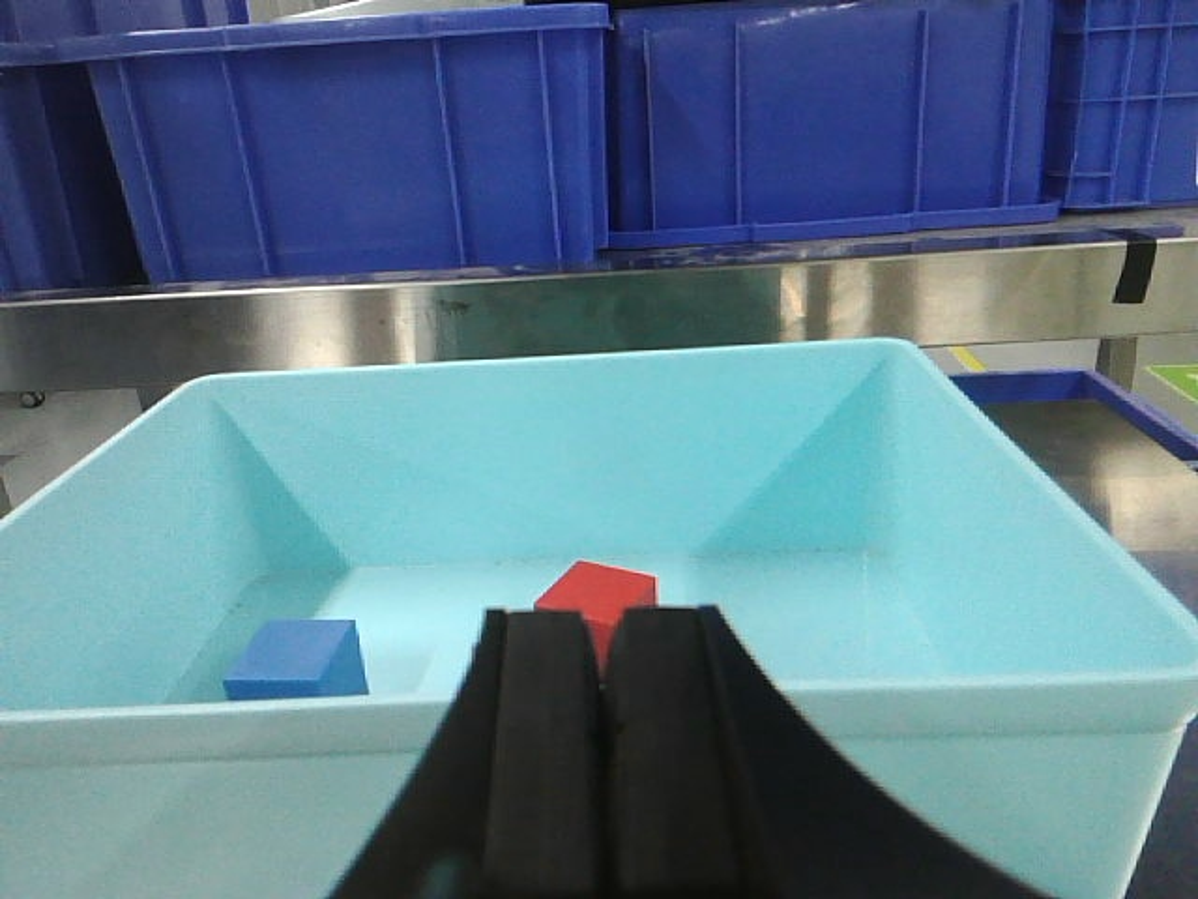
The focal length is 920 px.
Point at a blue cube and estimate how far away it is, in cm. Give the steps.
Location: (296, 656)
Edge pixels: (237, 661), (360, 656)
Apparent size = sqrt((360 - 237)^2 + (661 - 656)^2) = 123 px
Actual size ≈ 4.1 cm
Depth = focal length * actual size / apparent size = 920 * 4.1 / 123 = 30.7 cm
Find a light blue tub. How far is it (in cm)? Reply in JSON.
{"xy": [942, 609], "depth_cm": 34.4}
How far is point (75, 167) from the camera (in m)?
0.64
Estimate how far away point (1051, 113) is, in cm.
68.9
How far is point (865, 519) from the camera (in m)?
0.42
